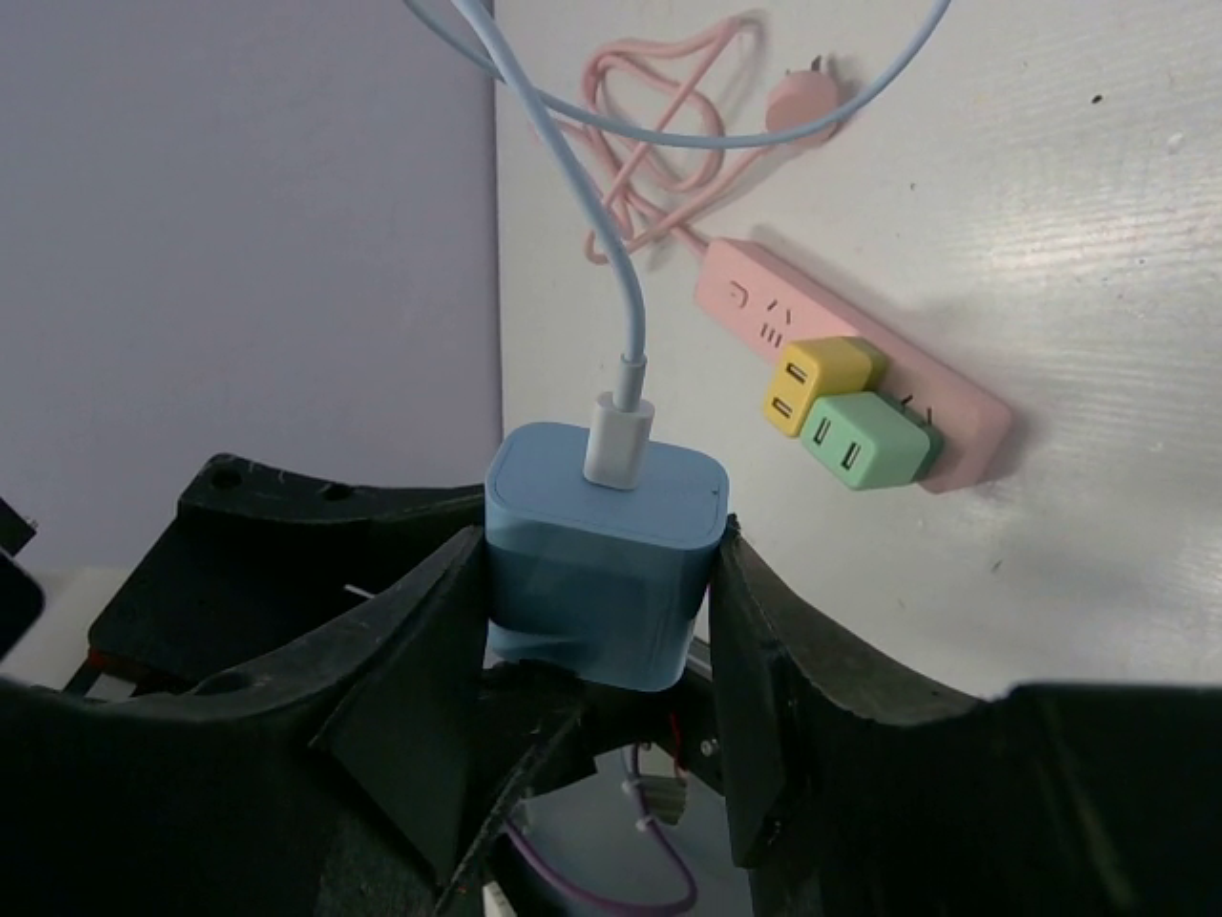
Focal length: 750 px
**Question:** Tell me if the green plug would slide into a 0.02 meters opening without touching the sides.
a) No b) Yes
**Answer:** a

**Question:** need distance the green plug located at column 863, row 438 to the pink power strip located at column 757, row 295
a) 0.139 meters b) 0.245 meters
**Answer:** a

**Question:** Tell me: the pink power strip or the green plug, which is nearer the camera?
a) the pink power strip b) the green plug
**Answer:** b

